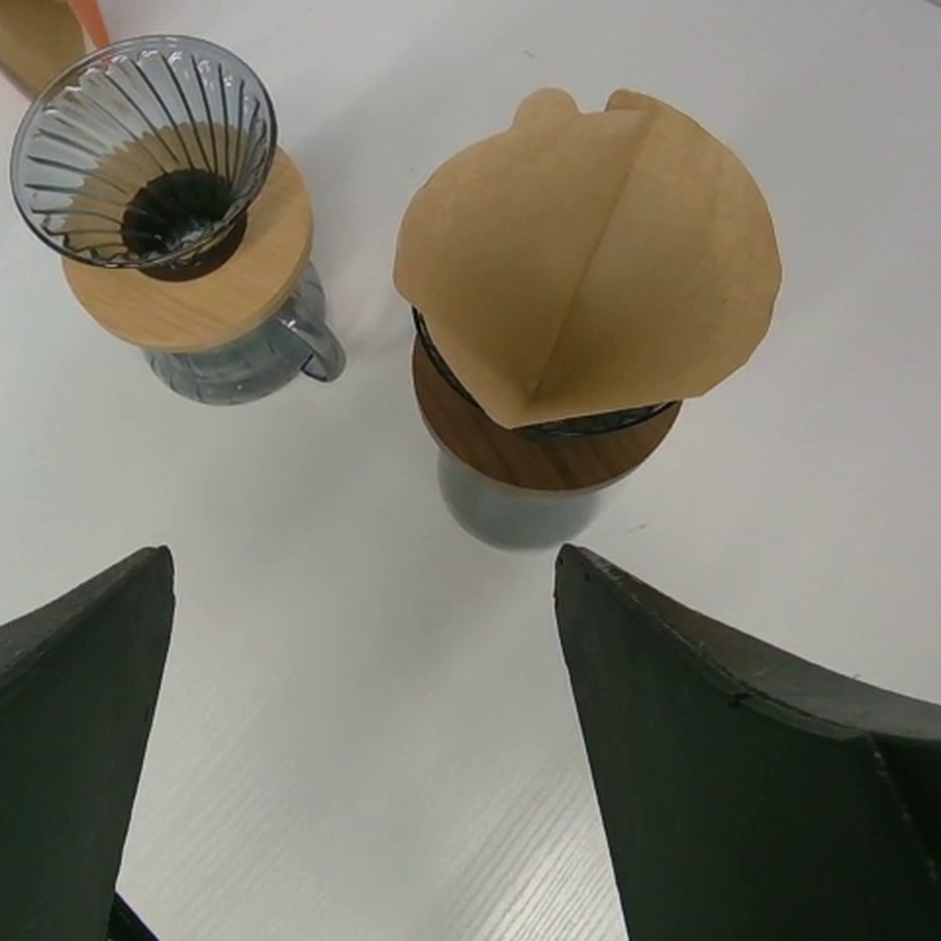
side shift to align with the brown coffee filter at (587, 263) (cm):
right: 7.5
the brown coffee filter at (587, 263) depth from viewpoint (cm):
25.7
